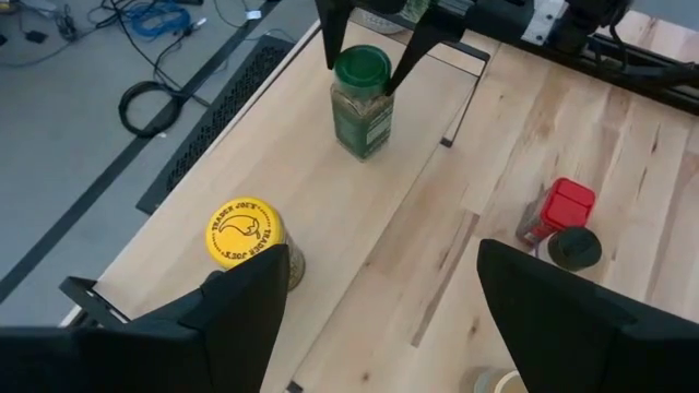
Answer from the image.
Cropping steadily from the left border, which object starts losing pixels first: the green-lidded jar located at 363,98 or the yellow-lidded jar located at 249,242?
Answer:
the yellow-lidded jar
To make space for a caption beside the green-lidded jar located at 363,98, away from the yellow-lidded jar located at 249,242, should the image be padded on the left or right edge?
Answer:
right
